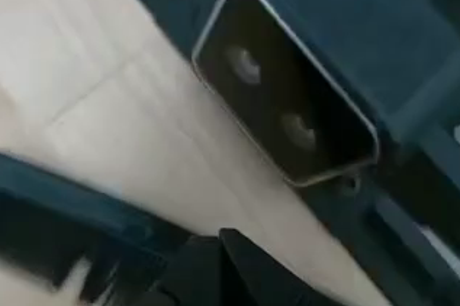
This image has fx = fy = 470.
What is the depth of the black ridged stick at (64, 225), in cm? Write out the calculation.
Physical size ≈ 2.6 cm
Opposite edges: (39, 278), (83, 186)
Apparent size = sqrt((83 - 39)^2 + (278 - 186)^2) = 102 px
Depth = focal length * physical size / apparent size = 470 * 2.6 / 102 = 12.0 cm
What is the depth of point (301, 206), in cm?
12.5
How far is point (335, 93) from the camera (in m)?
0.080
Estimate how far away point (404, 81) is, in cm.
7.9
